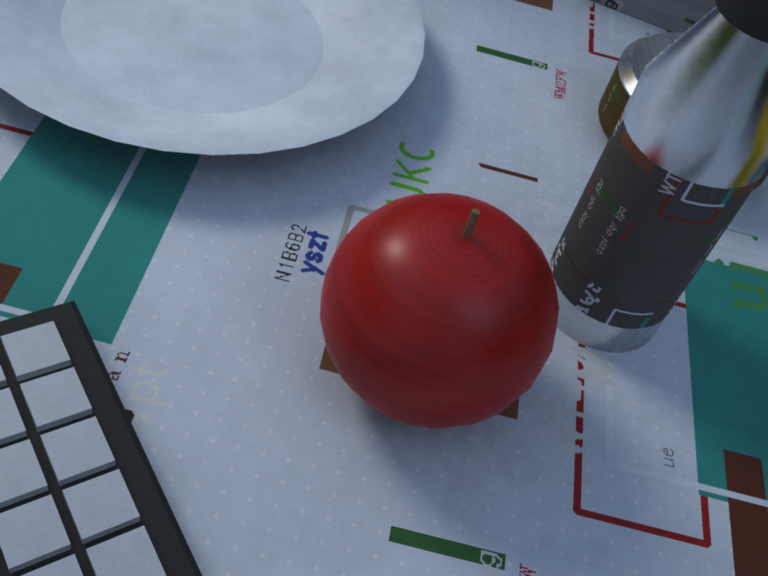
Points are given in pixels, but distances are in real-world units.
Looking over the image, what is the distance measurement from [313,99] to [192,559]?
0.214m

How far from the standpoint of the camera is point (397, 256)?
0.887 feet

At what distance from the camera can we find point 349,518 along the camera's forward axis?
0.937 ft

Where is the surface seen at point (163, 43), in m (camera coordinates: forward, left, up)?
(0.411, 0.097, 0.108)

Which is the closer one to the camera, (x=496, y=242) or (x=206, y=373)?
(x=496, y=242)

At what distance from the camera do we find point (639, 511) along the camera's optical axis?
30.8 cm

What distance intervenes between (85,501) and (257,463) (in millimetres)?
56

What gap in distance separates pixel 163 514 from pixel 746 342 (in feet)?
0.773

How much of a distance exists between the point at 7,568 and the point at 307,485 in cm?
8.9

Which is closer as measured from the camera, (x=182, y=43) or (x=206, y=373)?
(x=206, y=373)

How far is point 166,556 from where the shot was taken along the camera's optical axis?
0.829 ft

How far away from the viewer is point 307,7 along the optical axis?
1.480 ft

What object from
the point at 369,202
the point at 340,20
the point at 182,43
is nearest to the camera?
the point at 369,202

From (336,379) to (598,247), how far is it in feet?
0.332

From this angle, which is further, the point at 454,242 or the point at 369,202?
the point at 369,202

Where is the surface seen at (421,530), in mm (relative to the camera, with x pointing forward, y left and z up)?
(288, -11, -75)

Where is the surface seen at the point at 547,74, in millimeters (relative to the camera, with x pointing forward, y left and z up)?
(462, -81, 106)

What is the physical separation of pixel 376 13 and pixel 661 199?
201 millimetres

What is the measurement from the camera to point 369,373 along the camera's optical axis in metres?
0.275

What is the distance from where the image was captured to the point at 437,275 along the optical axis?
0.266 metres

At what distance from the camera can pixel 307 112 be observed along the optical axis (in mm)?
389

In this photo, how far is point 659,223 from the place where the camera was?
0.300 metres

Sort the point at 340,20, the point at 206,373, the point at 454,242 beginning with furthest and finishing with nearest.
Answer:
1. the point at 340,20
2. the point at 206,373
3. the point at 454,242
